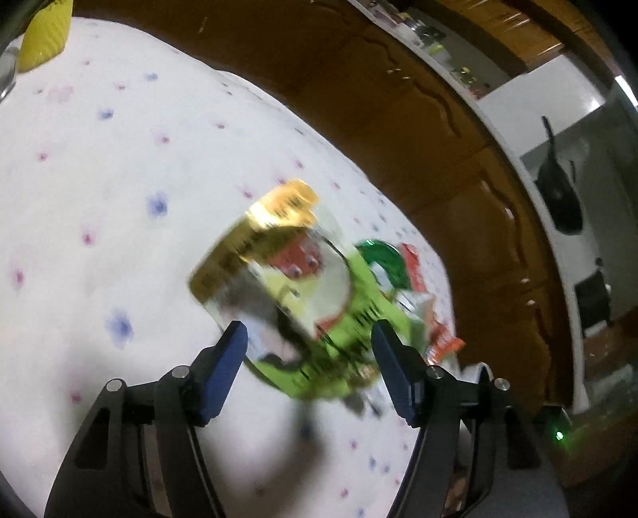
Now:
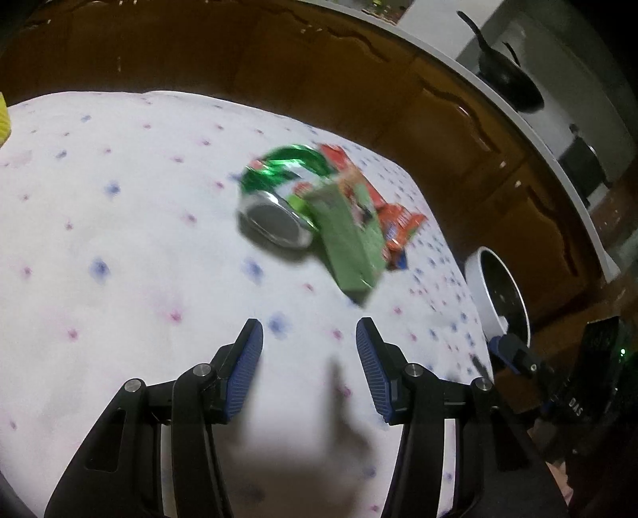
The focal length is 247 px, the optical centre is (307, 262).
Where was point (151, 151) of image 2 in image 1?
[218, 165]
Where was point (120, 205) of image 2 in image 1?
[163, 234]
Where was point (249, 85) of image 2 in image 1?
[315, 102]
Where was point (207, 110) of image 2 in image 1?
[288, 133]
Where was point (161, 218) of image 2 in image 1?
hidden
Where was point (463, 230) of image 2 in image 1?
[463, 325]
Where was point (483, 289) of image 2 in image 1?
hidden
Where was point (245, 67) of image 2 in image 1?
[318, 82]
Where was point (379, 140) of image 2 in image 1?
[420, 211]
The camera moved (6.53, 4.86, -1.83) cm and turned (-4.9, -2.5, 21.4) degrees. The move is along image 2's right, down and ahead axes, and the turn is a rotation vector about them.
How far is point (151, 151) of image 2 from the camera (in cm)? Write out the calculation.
In image 1: (218, 165)
Lens distortion: too large to triangulate
Depth ≈ 18.9 cm
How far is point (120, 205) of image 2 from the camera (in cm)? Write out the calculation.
In image 1: (163, 234)
Lens distortion: too large to triangulate
Depth ≈ 14.9 cm
